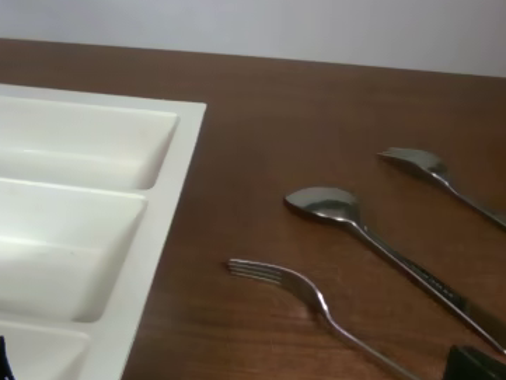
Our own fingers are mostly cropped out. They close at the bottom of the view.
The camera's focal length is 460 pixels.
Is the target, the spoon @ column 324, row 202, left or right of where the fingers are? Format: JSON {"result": "right"}
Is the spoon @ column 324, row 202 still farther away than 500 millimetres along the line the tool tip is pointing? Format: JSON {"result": false}
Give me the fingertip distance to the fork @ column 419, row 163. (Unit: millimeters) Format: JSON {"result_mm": 357}
